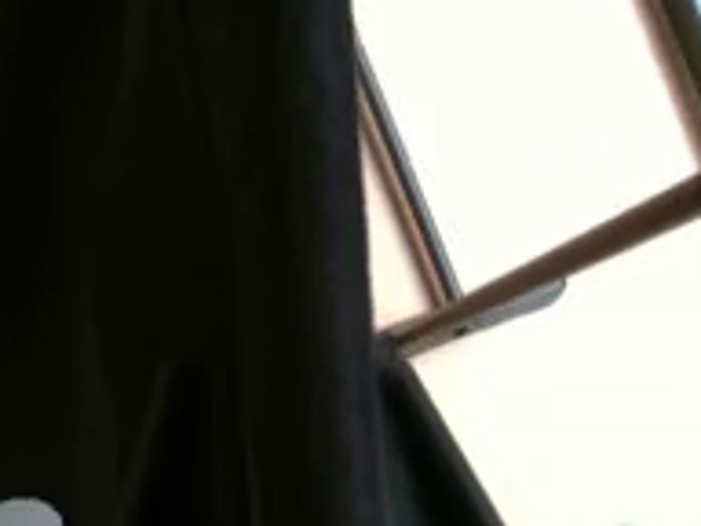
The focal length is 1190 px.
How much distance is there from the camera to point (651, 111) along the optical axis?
1372 millimetres

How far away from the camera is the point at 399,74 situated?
1327 mm

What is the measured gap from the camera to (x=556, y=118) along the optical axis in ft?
4.434

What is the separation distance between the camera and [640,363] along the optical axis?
1.352 metres

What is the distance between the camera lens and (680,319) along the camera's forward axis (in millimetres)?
1364

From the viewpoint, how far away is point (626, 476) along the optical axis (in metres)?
1.335

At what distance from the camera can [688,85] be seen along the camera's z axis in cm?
138.2

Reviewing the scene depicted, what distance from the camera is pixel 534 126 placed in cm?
134.6

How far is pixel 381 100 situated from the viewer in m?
1.325

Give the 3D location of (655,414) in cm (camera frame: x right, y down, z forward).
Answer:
(33.6, 17.2, 134.8)
